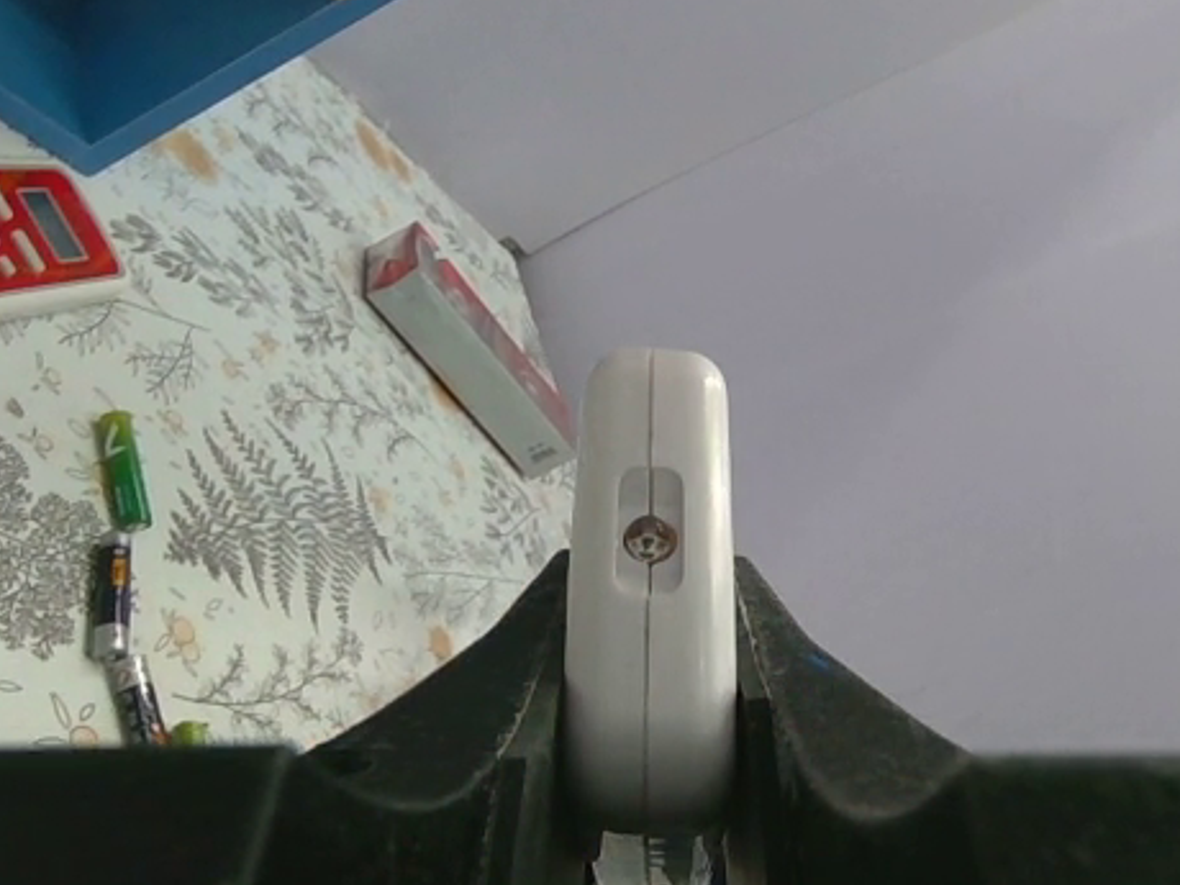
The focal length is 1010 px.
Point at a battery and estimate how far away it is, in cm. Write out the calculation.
Pixel: (116, 445)
Edges: (110, 411), (134, 530)
Apparent span = sqrt((134 - 110)**2 + (530 - 411)**2) = 121 px
Physical span ~ 4.4 cm
Distance from the camera = focal length * physical span / apparent span = 1010 * 4.4 / 121 = 36.7 cm
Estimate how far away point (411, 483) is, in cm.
56.3
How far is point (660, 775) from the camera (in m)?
0.10
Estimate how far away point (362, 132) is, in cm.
72.3
